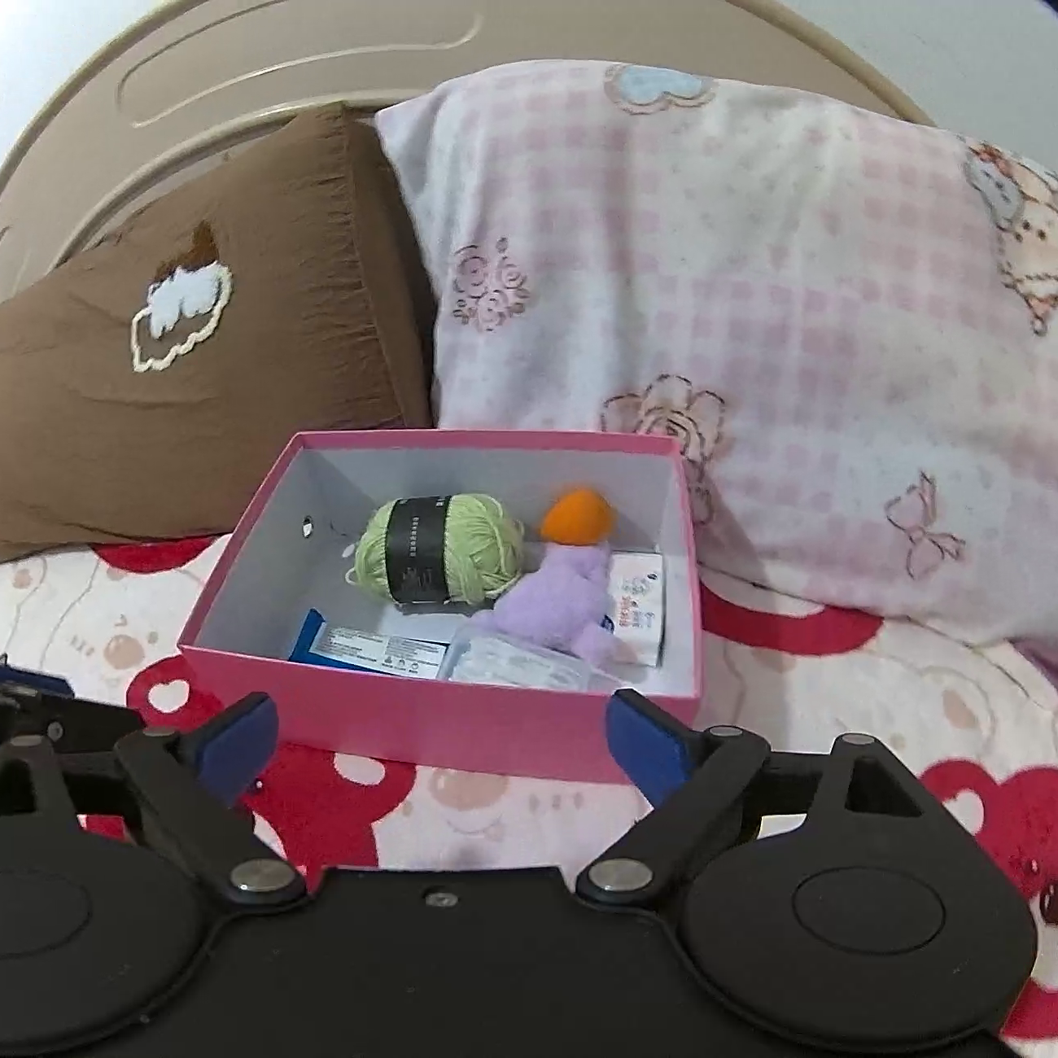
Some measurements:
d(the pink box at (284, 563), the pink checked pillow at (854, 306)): 17.8 in
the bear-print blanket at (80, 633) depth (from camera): 19.5 in
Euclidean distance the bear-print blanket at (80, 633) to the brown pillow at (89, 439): 7.7 in
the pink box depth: 17.6 in
